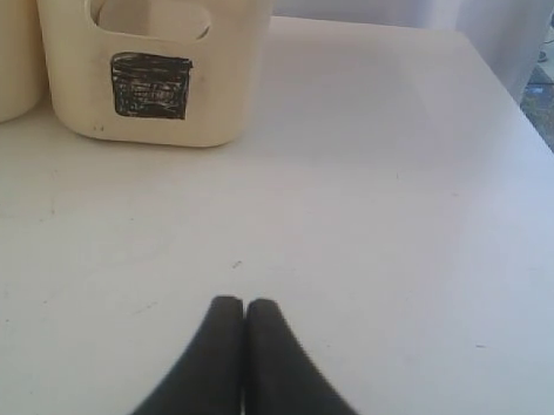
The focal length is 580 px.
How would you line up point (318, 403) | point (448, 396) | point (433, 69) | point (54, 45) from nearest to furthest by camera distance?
point (318, 403), point (448, 396), point (54, 45), point (433, 69)

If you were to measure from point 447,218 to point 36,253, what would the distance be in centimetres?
26.3

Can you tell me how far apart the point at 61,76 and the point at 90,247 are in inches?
5.20

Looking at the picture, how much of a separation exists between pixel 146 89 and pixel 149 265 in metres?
0.127

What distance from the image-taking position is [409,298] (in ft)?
1.102

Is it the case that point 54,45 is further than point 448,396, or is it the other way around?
point 54,45

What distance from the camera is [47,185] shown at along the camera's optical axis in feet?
1.273

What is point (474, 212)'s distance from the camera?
15.89 inches

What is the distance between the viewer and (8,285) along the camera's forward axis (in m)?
0.317

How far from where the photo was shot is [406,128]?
489 millimetres

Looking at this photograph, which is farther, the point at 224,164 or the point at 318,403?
the point at 224,164

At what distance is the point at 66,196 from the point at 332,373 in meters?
0.210

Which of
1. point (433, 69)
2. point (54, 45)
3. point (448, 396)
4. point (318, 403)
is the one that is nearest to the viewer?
point (318, 403)

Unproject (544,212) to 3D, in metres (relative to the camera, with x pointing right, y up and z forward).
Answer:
(0.182, -0.003, 0.410)

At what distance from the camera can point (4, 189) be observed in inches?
14.98

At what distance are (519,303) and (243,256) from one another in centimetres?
15.9

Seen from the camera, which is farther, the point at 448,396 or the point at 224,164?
the point at 224,164

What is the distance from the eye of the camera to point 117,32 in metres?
0.373

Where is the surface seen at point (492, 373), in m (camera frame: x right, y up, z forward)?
(0.107, -0.082, 0.302)

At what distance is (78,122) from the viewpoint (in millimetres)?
417

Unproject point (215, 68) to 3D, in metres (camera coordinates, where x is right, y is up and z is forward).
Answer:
(-0.041, 0.093, 0.383)

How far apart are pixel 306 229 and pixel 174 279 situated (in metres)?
0.094

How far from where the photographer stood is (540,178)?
0.444 meters
